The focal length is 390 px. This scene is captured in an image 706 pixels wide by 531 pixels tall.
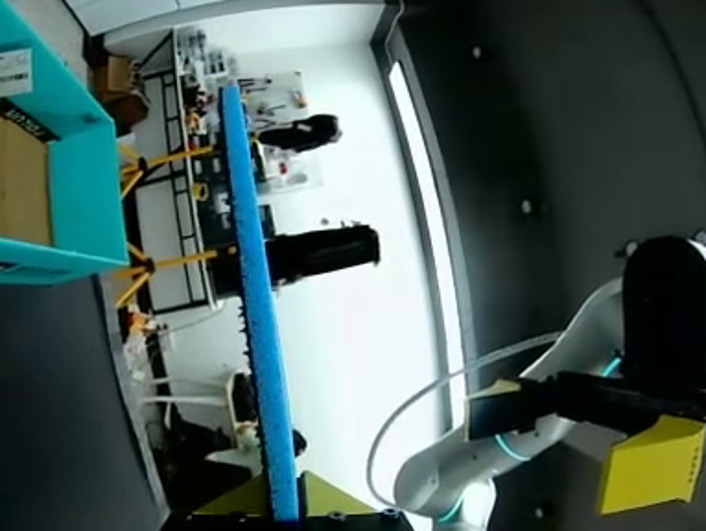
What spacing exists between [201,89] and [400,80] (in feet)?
5.293

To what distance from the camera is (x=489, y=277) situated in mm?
3133

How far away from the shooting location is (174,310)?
2.884 meters

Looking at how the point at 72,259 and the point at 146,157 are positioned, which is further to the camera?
the point at 146,157

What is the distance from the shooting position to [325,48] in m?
3.431

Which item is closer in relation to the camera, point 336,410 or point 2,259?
point 2,259

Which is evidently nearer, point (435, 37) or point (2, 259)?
point (2, 259)

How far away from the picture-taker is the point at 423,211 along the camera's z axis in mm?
3321

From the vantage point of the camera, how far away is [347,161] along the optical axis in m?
3.357

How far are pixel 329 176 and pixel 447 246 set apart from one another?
1.151m

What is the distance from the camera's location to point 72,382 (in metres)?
0.530

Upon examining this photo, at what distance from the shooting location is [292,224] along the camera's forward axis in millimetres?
3187

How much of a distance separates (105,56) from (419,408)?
13.503ft

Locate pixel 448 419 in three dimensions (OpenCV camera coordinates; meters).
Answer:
(0.934, 1.393, 3.364)

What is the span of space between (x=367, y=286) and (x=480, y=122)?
1.803 m

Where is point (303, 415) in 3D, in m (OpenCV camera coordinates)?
(-0.402, 1.261, 3.086)

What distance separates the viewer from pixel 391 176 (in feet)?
11.312
